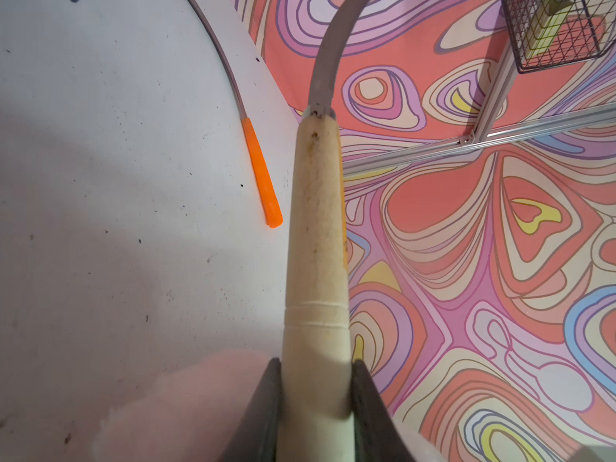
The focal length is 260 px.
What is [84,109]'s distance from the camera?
6.35 inches

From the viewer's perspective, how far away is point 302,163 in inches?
4.07

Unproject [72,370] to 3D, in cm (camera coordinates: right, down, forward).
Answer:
(-12.5, 6.9, 14.0)

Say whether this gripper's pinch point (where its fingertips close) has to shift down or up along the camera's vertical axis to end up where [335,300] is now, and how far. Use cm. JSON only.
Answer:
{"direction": "up", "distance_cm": 2.8}

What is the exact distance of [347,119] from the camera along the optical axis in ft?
2.15

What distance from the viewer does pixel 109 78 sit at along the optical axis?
17.9 centimetres

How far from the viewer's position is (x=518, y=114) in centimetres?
65.6

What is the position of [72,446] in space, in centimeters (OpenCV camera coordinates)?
(-12.2, 10.4, 13.6)

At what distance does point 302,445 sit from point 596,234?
0.85m

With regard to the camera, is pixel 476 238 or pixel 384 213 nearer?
pixel 476 238

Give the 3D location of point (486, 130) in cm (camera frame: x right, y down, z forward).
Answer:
(47.0, -24.9, 67.1)

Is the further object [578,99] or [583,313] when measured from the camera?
[578,99]

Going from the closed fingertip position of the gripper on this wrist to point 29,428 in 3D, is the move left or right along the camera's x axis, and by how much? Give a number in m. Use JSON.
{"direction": "left", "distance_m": 0.130}

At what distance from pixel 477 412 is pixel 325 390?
2.324 feet

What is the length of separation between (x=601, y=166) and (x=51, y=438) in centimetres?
101.1

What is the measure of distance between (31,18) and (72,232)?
11.1cm

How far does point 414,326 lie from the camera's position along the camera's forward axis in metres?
0.66

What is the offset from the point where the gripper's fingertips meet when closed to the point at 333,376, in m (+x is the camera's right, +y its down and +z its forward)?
(0.006, -0.009, -0.019)

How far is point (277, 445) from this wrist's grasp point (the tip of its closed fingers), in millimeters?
33

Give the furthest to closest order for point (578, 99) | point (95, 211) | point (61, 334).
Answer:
point (578, 99), point (95, 211), point (61, 334)

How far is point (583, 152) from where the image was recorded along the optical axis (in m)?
0.65

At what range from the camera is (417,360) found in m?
0.64

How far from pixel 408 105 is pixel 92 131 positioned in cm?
64.4

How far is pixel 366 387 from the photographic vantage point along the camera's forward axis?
0.242 ft

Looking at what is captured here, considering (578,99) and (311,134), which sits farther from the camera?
(578,99)

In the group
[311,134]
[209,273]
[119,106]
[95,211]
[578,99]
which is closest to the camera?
[311,134]

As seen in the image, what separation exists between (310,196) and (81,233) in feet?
0.47
